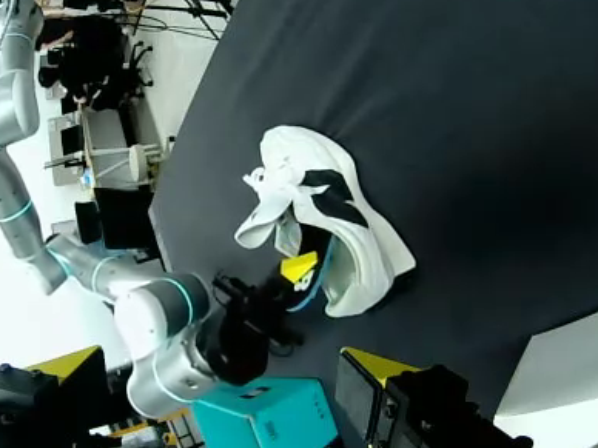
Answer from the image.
The camera's distance to the surface at (100, 240) is greater than its distance to the surface at (384, 270) by 1.418 metres.
From the look of it, the shoe seen at (325, 216) is 0.356 metres from the camera.
In camera coordinates, the surface at (194, 373) has a depth of 0.366 metres.
